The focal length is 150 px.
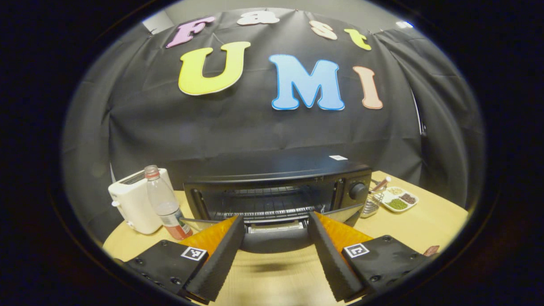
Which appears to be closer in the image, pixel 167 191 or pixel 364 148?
pixel 167 191

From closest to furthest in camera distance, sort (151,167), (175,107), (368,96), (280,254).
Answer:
(151,167)
(280,254)
(175,107)
(368,96)

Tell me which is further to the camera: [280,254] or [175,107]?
[175,107]

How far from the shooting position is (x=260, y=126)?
559 millimetres

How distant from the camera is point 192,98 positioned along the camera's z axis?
0.495 m

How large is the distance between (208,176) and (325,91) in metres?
0.618

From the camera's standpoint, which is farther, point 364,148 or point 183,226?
point 364,148

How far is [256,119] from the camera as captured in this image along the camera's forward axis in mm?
552

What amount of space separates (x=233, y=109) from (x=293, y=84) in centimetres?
28.5

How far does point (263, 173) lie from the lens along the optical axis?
0.802 ft

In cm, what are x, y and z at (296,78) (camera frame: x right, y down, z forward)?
(10.8, -37.2, 54.6)

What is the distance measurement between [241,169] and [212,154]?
33.2 cm

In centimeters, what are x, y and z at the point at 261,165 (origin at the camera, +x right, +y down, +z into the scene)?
(-2.1, 3.0, 29.6)

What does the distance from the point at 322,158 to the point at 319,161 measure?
3.0cm

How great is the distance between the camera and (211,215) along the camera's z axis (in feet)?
0.838

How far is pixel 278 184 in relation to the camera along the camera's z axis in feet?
0.705

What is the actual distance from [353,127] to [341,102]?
0.497 feet

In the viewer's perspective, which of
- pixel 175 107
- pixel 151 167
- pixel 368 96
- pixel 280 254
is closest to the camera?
pixel 151 167

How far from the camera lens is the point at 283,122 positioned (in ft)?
1.861

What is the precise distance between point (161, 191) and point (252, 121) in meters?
0.436

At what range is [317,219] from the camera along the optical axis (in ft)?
0.407

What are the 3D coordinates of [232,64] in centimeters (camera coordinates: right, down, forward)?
(-17.2, -44.3, 49.9)

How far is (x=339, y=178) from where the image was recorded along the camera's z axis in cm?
22.3
